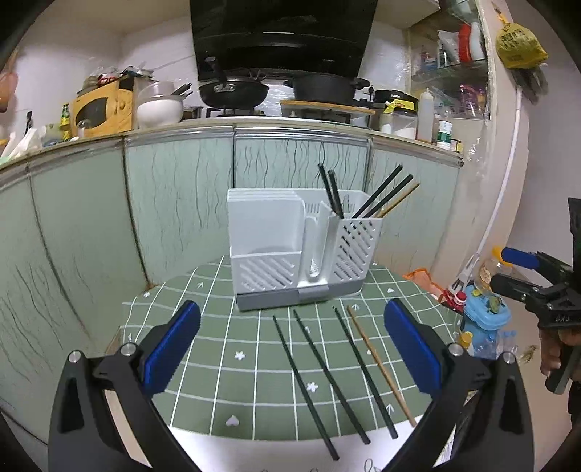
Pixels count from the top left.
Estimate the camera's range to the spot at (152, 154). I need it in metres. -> 0.647 m
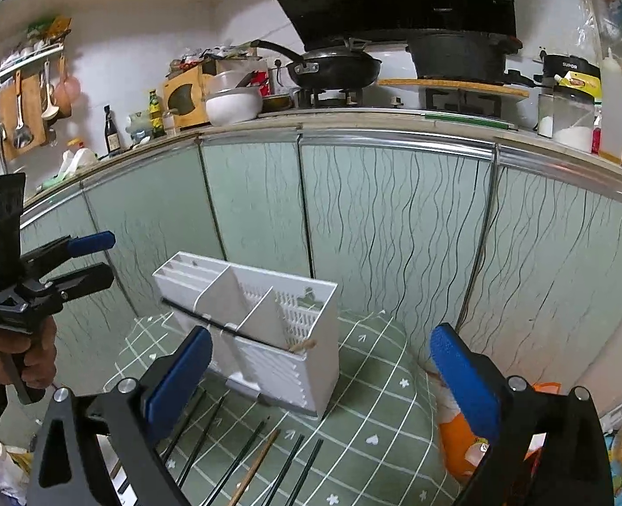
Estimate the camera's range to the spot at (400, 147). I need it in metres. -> 0.492 m
